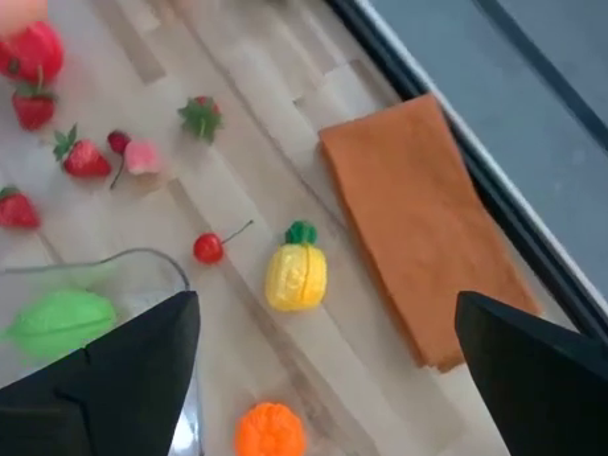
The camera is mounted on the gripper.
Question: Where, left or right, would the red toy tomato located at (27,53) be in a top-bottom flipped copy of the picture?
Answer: left

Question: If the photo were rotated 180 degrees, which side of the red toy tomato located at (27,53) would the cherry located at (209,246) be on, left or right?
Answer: left

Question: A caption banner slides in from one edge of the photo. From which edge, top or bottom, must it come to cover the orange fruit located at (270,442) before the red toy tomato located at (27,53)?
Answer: bottom

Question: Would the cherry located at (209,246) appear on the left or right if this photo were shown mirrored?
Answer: right

